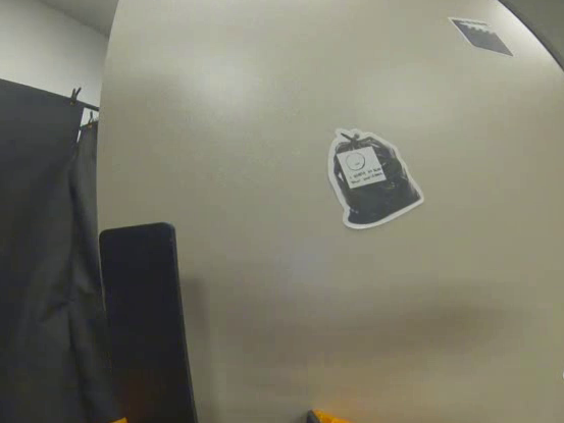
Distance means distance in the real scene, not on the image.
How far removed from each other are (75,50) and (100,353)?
69.01 inches

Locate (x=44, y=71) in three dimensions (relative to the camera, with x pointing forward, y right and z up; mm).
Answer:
(1113, -1006, 811)

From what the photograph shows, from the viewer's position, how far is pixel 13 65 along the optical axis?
3.068 ft

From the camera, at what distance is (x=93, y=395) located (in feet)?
2.253

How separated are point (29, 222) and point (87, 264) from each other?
0.241 m

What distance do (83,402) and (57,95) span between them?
1292mm

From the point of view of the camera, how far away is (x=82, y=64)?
1.399 meters

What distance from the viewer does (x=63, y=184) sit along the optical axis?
96.7 centimetres

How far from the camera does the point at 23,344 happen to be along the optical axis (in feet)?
2.046

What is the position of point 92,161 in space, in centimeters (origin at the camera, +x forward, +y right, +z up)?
(107.0, -67.0, 24.0)

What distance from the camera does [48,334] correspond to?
0.703 m

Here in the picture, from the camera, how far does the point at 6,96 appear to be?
2.644ft

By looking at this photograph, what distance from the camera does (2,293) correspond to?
0.630m

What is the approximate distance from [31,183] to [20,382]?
689 mm

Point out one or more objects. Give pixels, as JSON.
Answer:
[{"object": "bag-shaped sticker", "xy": [372, 179]}]
